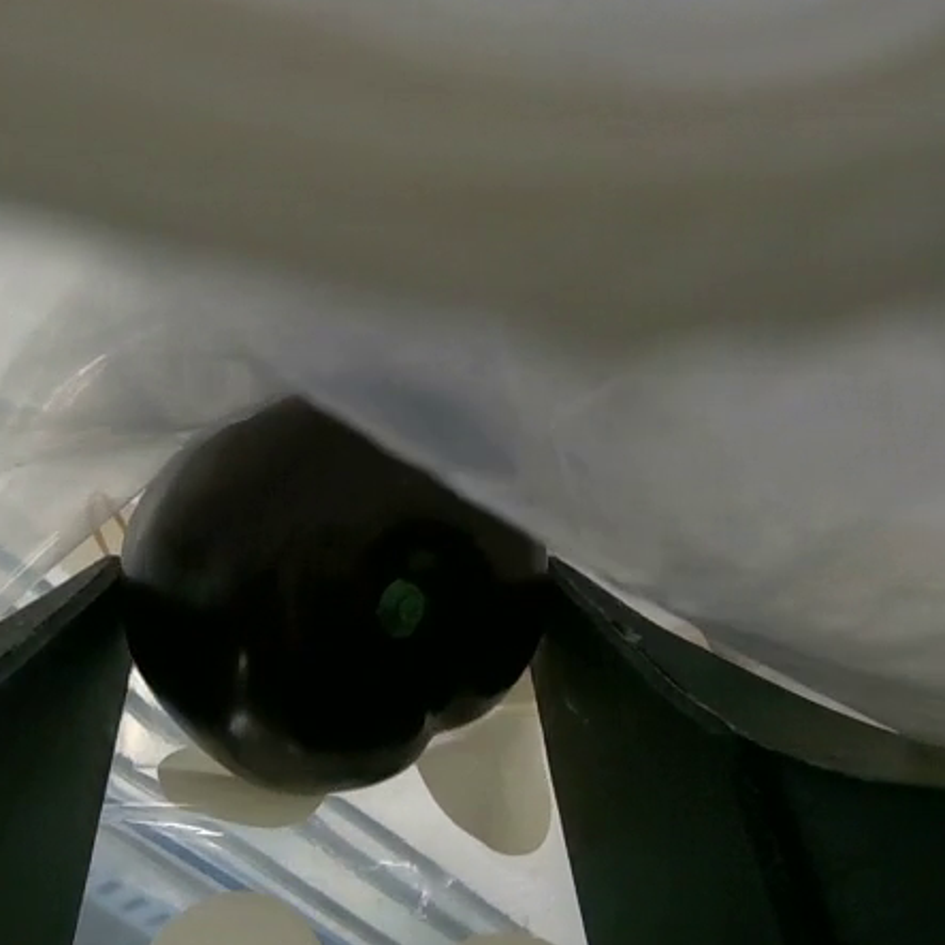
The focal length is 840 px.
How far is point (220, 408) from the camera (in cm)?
16.2
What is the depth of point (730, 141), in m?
0.11
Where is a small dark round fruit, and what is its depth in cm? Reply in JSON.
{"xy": [346, 615], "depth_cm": 10.7}
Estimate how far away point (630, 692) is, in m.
0.09
